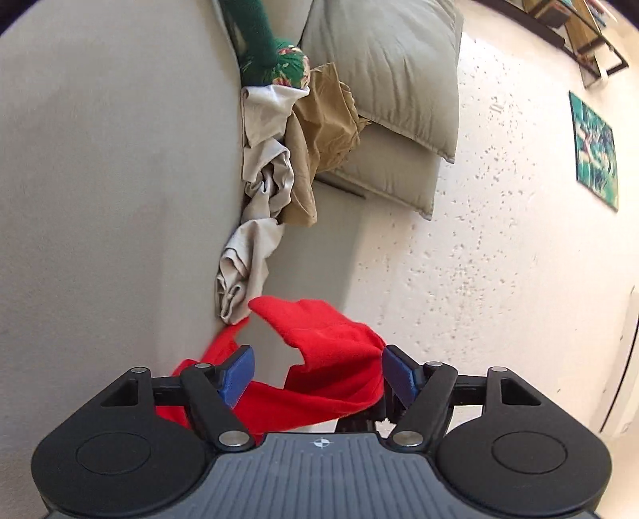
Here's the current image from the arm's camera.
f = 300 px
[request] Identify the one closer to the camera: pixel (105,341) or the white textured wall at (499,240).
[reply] Pixel (105,341).
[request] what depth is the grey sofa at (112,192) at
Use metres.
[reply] Approximately 0.092 m.
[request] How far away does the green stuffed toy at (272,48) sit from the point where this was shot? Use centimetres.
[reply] Approximately 21.7 cm.
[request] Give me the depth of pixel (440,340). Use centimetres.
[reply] Approximately 84.9 cm.
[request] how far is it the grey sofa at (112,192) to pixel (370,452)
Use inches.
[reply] Approximately 4.9 in.
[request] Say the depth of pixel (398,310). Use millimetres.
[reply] Approximately 832 mm.
